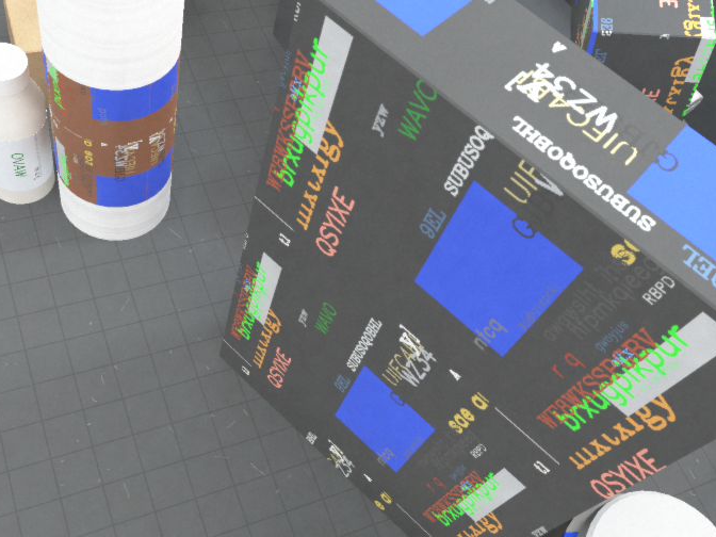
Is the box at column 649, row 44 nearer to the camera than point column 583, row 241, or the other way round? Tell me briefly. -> Closer: point column 583, row 241
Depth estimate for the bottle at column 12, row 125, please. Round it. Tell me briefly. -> Depth: 19 in.
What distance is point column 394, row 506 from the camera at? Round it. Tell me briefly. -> About 19 in from the camera.
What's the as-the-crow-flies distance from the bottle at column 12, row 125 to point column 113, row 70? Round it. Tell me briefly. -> The distance is about 4 in.
